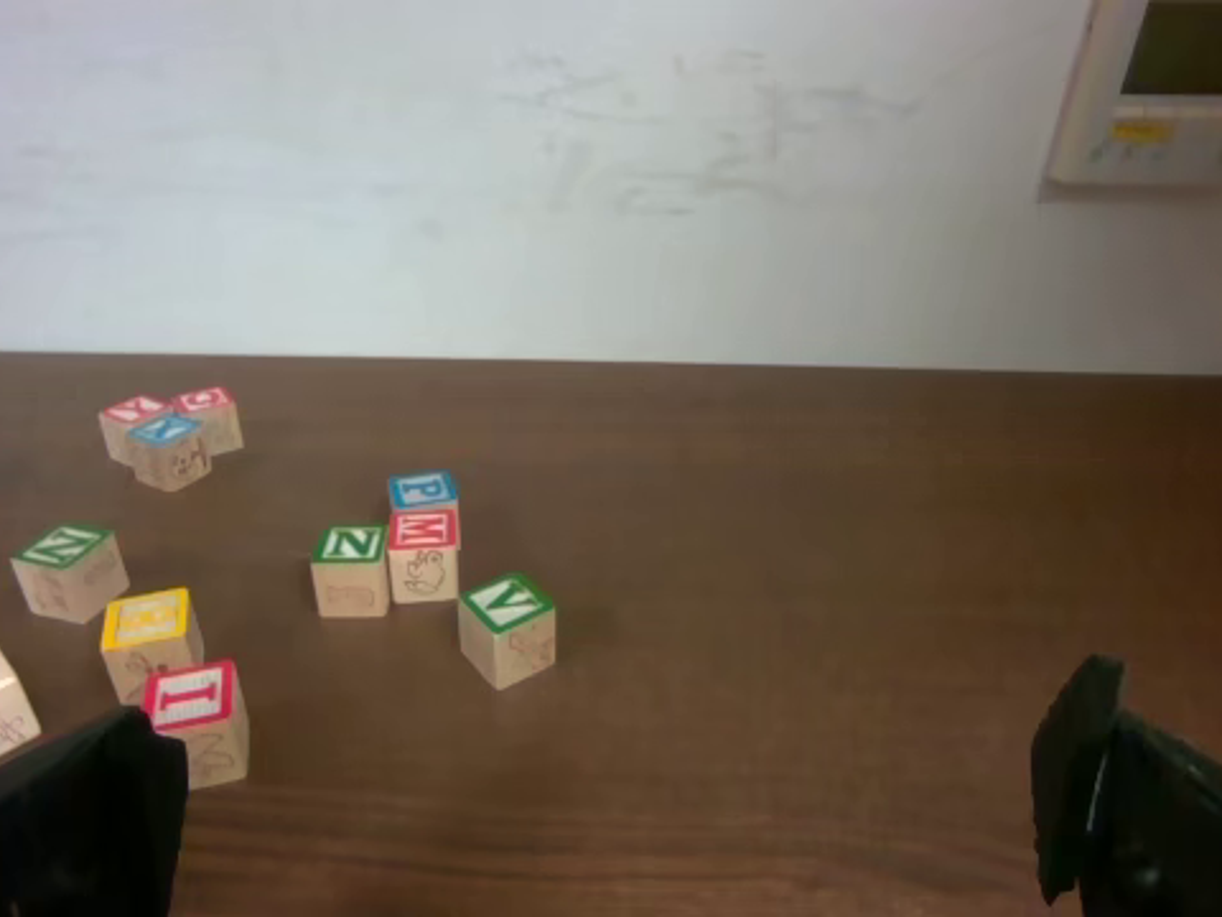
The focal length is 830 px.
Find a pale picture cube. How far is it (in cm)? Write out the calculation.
Position in the image: (67, 569)
Opposite edges: (54, 528), (91, 617)
Apparent size = sqrt((91 - 54)**2 + (617 - 528)**2) = 96 px
Real size ~ 4.3 cm
Depth = focal length * real size / apparent size = 830 * 4.3 / 96 = 37.2 cm
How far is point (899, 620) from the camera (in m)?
0.379
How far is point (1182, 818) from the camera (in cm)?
7.1
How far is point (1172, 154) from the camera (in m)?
0.563
